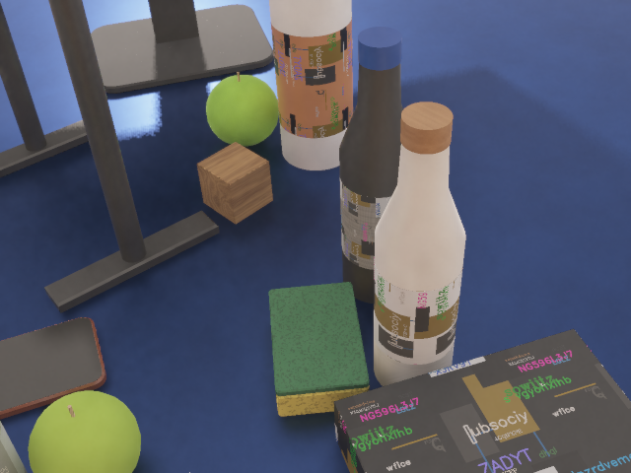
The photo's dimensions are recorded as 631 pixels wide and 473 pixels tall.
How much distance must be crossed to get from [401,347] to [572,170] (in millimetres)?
337

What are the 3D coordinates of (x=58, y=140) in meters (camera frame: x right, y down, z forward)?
(-0.277, -0.104, 0.848)

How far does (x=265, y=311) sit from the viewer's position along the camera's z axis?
26.12 inches

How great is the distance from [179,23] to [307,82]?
0.331m

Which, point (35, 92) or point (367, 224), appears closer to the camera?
point (367, 224)

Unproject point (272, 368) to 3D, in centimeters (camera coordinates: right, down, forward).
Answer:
(-3.4, 10.3, 61.8)

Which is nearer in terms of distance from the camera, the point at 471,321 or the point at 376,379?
the point at 376,379

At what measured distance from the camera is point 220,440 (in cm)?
57.0

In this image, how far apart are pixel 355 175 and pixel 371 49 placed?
9.9 cm

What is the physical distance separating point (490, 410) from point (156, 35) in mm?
681

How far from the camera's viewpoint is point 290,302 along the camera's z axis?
0.628 metres

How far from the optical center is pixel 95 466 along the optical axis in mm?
500

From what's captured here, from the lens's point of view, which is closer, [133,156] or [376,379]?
[376,379]

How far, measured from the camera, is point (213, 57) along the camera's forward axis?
0.973 meters

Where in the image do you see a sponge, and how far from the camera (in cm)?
(315,348), 59.1 cm

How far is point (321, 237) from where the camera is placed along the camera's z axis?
2.395ft

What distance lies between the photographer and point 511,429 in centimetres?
51.4

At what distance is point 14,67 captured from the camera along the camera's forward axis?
772 mm
